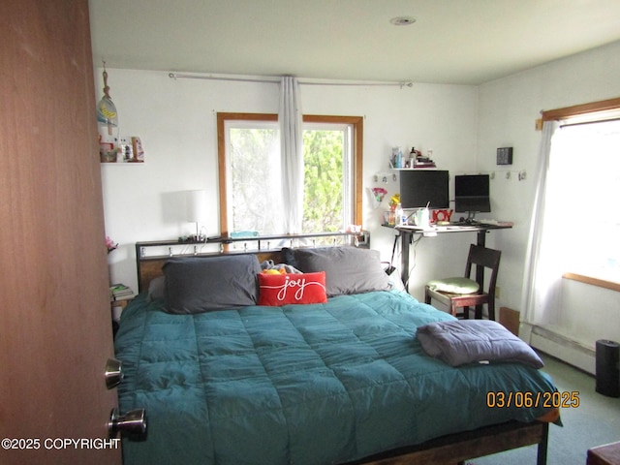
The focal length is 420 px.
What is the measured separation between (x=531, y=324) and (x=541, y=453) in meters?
1.88

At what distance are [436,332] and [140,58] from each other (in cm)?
288

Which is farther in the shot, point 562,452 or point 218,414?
point 562,452

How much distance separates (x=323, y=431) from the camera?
1.72 metres

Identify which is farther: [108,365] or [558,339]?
[558,339]

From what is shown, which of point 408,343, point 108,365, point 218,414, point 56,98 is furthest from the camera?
point 408,343

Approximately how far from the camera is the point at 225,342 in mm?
2371

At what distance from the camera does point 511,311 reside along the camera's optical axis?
407 cm

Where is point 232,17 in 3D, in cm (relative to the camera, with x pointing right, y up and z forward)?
(-45, 125, 243)

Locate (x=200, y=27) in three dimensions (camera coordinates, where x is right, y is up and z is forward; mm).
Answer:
(-677, 1262, 2576)

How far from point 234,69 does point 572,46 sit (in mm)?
2619

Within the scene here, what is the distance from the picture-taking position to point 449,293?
388 centimetres

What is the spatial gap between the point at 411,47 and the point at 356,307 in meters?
1.92

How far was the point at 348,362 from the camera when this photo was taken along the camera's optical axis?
2104 millimetres

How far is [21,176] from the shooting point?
522 millimetres

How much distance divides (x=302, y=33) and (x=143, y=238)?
2138mm

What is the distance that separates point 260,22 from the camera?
251cm

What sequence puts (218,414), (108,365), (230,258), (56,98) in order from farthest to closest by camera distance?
(230,258), (218,414), (108,365), (56,98)

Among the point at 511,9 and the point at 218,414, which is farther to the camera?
the point at 511,9

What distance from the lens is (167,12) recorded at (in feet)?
7.61

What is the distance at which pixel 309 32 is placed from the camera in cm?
268

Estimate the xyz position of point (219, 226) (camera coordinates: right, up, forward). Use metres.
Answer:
(-0.83, 0.06, 3.82)

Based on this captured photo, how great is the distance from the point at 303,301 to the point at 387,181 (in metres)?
1.72
